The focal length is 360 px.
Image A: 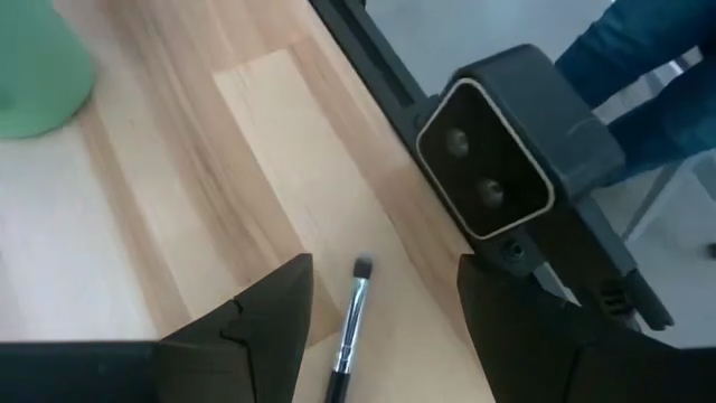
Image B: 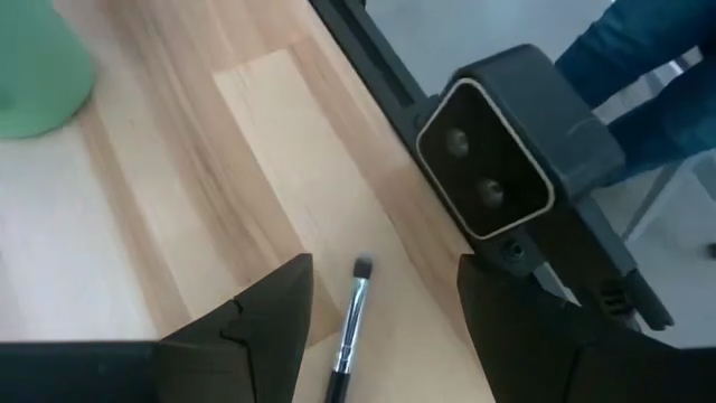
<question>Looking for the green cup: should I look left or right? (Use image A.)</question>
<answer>Left</answer>
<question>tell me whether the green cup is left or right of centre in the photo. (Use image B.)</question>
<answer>Left</answer>
